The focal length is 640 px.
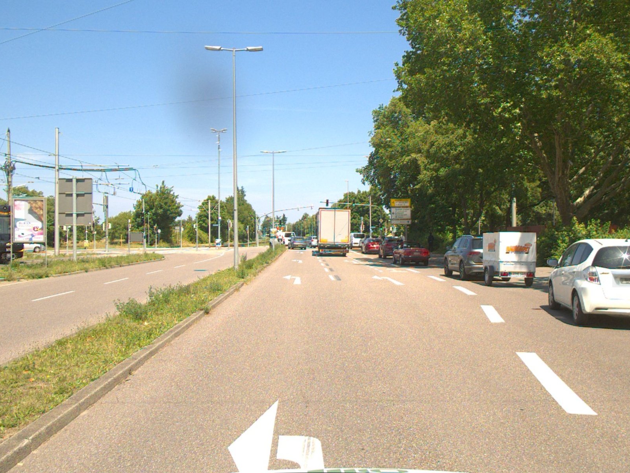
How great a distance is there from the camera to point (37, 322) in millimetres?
11981

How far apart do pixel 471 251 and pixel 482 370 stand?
16143 millimetres

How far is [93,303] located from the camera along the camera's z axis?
1549cm

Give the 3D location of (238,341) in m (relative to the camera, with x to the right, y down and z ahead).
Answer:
(-1.12, 1.46, 9.30)

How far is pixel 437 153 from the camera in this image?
162 feet

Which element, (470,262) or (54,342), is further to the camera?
(470,262)

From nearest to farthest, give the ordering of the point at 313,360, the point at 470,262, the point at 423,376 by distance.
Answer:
the point at 423,376
the point at 313,360
the point at 470,262

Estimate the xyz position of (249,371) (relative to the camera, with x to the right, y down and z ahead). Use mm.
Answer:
(-741, 1469, 7276)

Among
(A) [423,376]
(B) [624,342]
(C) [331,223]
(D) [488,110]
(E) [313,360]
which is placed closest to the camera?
(A) [423,376]

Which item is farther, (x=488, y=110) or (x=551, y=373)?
(x=488, y=110)

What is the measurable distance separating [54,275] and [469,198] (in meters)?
34.8

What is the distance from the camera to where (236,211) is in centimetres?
2575

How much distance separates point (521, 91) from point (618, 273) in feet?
70.2

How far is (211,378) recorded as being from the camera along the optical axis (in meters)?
6.99

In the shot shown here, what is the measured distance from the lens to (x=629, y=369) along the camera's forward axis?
7.45m

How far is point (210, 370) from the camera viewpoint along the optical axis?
7.28 metres

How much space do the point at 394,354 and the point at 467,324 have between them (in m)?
3.26

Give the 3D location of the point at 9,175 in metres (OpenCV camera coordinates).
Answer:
(-27.84, -5.31, 58.36)

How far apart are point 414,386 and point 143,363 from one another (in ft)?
10.6

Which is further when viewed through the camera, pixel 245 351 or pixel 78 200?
pixel 78 200

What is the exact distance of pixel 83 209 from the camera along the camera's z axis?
33970mm

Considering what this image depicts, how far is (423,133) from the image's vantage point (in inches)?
2155

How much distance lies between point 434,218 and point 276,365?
5736 cm
